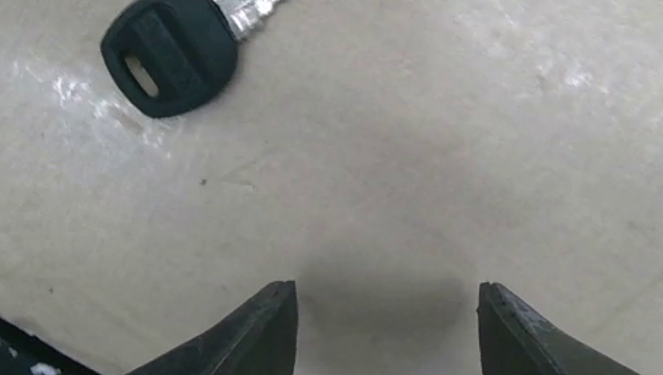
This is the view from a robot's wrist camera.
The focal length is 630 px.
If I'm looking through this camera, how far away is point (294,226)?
I'd estimate 15.8 cm.

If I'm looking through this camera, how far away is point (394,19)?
I'd estimate 14.4 cm.

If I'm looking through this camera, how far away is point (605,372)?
I'd estimate 8.6 cm.

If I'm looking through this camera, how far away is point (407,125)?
I'd estimate 14.9 cm.

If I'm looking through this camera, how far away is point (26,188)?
I'd estimate 16.1 cm.

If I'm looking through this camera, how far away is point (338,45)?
I'd estimate 14.7 cm.

